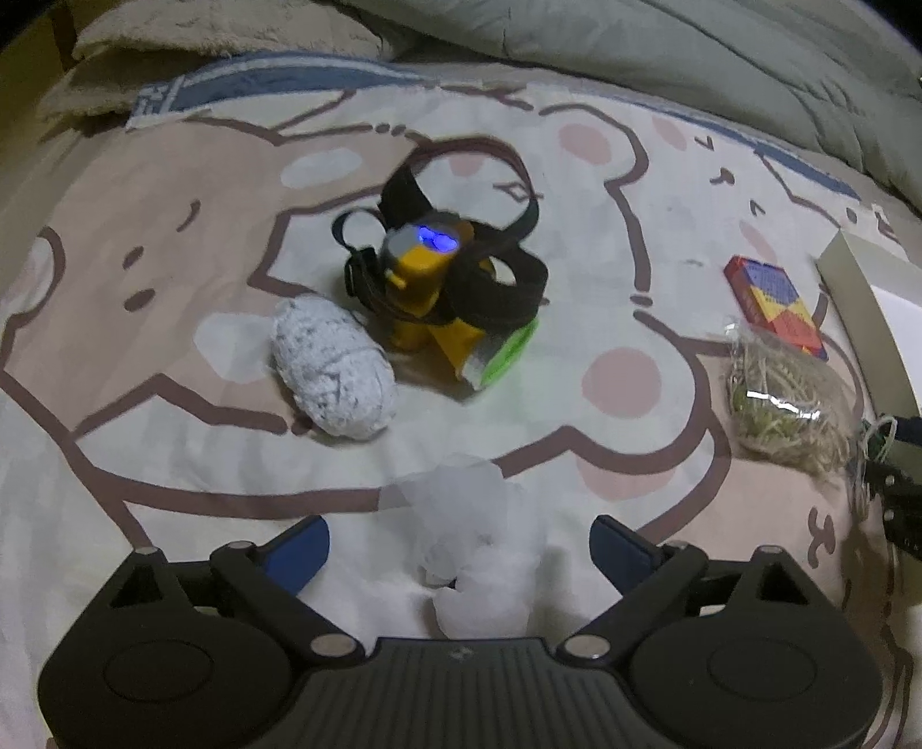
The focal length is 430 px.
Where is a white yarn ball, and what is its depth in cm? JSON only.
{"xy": [337, 373], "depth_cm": 17.9}
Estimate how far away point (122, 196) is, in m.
0.242
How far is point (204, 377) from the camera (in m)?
0.199
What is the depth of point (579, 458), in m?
0.197
